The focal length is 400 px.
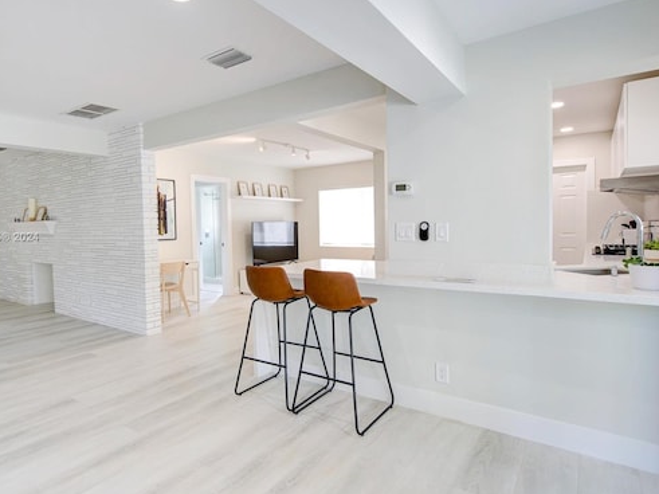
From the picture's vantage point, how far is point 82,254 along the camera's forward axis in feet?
17.2

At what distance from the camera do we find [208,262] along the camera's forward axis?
8.93 meters

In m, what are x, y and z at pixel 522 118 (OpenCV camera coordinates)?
(1.14, -0.76, 2.47)

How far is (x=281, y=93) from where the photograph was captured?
331 centimetres

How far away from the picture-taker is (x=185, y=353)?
399cm

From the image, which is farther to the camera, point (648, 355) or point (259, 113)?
point (259, 113)

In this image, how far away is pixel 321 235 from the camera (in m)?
8.53

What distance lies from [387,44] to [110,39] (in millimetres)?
1804

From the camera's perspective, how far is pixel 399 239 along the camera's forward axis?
2904mm

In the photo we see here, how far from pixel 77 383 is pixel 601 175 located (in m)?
6.25

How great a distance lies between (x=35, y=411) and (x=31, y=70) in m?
2.52

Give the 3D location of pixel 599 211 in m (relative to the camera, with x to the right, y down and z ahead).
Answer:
(3.30, -0.45, 5.23)

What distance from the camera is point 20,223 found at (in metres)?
5.87

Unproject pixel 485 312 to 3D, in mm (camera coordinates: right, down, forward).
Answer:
(948, 398, 2571)

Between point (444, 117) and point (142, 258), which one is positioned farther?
point (142, 258)

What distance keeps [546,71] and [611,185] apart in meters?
2.37

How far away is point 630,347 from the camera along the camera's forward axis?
2.23 metres

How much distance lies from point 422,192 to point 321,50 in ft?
3.88

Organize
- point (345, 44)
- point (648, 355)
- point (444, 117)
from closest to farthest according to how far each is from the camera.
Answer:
1. point (345, 44)
2. point (648, 355)
3. point (444, 117)

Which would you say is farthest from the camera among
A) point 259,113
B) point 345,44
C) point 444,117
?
point 259,113

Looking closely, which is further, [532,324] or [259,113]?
[259,113]

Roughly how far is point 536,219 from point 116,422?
296cm

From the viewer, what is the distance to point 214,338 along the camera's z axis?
4.53 m
